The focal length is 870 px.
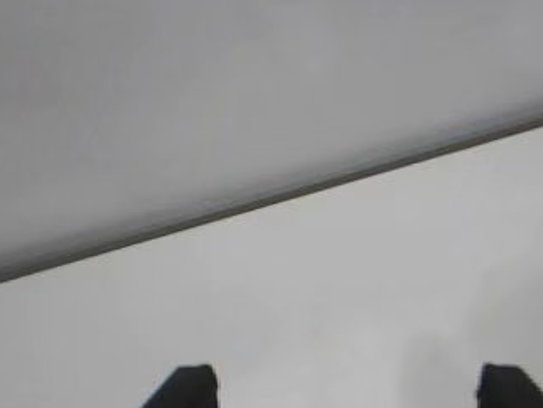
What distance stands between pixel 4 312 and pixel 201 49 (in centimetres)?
10.6

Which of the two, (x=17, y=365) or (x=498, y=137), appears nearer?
(x=17, y=365)

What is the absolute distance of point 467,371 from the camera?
0.274 metres

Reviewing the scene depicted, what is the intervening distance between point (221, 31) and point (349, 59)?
1.82 inches

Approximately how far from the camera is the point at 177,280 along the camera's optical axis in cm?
28.3

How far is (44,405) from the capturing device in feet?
0.862

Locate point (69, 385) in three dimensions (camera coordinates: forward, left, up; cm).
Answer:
(26.6, 6.0, -5.4)

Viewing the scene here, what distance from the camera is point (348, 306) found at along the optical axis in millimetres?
282

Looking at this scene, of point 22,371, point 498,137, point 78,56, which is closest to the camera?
point 78,56

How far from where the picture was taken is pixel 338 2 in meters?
0.230

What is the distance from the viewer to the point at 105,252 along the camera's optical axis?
0.965 ft

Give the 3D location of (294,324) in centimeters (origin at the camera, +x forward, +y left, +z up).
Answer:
(27.8, -0.7, -3.9)

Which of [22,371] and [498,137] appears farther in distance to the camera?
[498,137]

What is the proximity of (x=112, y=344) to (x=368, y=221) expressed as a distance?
0.304 feet

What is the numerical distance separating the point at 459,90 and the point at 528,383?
0.627 ft

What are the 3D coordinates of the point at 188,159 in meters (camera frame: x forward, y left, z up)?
(0.274, 0.026, 0.014)

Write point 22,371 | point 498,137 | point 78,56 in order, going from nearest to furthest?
point 78,56, point 22,371, point 498,137

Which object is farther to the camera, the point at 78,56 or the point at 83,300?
the point at 83,300

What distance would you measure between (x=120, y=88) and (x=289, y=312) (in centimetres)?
9.1

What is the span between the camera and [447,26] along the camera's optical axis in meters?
0.256

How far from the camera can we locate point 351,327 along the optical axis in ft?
0.914

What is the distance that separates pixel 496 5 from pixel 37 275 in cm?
16.3

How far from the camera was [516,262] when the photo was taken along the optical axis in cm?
29.3
